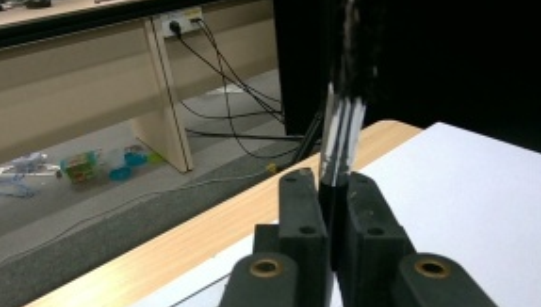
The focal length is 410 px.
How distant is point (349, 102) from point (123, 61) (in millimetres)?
1598

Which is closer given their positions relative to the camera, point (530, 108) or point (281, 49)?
point (530, 108)

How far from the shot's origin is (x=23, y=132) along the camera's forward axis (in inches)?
56.97

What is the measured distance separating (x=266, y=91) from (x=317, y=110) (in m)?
0.773

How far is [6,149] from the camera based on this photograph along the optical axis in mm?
1437

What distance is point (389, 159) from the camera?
0.529 metres

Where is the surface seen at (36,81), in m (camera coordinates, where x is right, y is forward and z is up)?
(-0.777, 1.410, 0.238)

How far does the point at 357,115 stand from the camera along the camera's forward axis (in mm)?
82

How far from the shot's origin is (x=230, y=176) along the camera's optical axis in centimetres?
181.0

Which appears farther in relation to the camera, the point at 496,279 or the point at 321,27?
the point at 321,27

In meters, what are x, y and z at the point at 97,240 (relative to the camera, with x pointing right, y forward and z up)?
(-0.645, 1.538, -0.324)

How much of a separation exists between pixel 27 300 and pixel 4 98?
0.656 meters

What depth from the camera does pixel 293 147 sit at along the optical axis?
1.959 m

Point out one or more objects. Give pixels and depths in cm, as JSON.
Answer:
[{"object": "stick", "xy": [342, 127], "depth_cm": 8.4}]

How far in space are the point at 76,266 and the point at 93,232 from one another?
0.587 ft

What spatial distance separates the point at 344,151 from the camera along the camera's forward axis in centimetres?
8.7

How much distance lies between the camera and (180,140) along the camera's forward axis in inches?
70.77

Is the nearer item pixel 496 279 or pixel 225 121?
pixel 496 279
